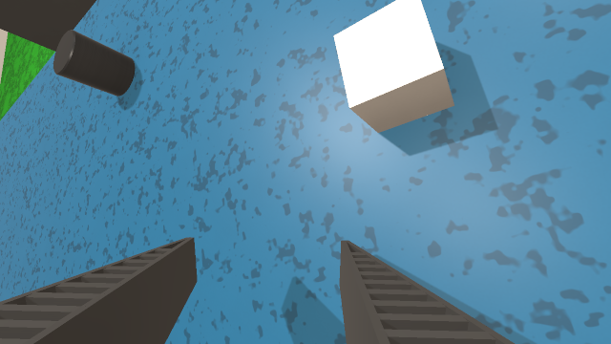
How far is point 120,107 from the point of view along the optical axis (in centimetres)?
24.8

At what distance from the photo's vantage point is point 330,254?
123mm

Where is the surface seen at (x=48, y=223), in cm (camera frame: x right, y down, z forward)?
(-25.8, 5.1, 29.0)

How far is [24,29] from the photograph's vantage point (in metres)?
0.58

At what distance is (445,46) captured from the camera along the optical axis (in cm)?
11.2

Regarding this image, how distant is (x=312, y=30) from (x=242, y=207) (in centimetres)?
9.9

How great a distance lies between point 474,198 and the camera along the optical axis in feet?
0.32

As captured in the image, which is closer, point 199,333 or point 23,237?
point 199,333

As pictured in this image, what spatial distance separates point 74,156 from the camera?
0.28 meters

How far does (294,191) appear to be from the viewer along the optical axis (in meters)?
0.14

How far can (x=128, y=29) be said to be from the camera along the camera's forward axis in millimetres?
266

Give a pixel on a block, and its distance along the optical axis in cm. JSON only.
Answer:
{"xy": [392, 67], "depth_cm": 9.0}

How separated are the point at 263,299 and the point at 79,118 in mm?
283

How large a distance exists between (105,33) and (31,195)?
20.3 cm

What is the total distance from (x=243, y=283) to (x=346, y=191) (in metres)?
0.07

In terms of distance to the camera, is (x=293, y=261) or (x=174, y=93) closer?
(x=293, y=261)

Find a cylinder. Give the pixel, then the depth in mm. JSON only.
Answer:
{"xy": [93, 64], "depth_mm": 220}

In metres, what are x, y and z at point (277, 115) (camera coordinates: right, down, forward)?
(-0.015, -0.030, 0.152)

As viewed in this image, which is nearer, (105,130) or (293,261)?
(293,261)
